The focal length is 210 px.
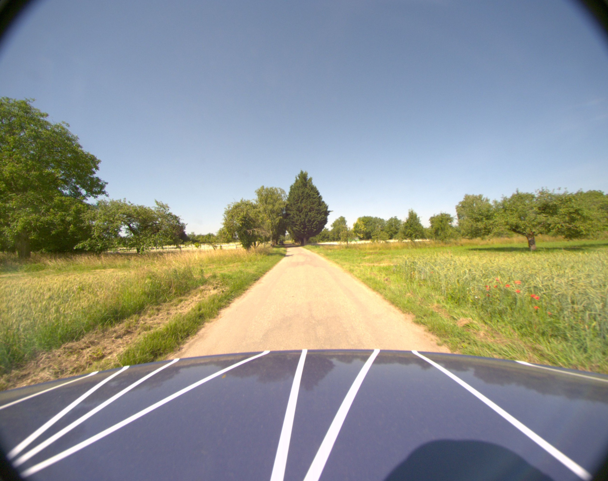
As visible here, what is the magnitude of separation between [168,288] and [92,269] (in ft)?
54.7

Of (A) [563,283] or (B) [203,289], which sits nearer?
(A) [563,283]

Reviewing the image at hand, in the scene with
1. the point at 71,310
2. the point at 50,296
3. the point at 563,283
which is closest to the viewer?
the point at 563,283

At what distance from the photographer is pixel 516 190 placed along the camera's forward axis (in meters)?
17.4

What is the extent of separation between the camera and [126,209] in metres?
18.0

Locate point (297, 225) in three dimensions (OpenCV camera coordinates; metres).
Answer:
(-1.85, -4.29, 51.41)

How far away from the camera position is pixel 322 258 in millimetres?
18902

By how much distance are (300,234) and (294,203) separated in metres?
8.26

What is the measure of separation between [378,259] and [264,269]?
27.6 feet

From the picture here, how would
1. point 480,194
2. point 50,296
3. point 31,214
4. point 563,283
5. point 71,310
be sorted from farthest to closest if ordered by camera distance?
point 480,194
point 31,214
point 50,296
point 71,310
point 563,283

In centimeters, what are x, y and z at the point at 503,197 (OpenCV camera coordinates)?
(1695, -386, 1825)

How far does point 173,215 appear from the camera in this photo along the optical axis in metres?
21.1

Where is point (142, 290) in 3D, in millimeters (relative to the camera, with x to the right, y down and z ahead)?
(-3812, 1105, 4998)

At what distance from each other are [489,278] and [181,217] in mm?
24033

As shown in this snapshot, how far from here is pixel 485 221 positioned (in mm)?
17657

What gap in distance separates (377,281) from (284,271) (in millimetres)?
5633

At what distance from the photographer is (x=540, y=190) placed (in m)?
18.8

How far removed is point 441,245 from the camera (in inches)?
1159

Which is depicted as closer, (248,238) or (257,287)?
(257,287)

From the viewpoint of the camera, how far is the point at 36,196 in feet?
60.2

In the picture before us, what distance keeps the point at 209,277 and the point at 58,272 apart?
14861 mm

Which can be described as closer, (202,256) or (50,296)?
(50,296)

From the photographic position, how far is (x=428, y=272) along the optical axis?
19.0ft
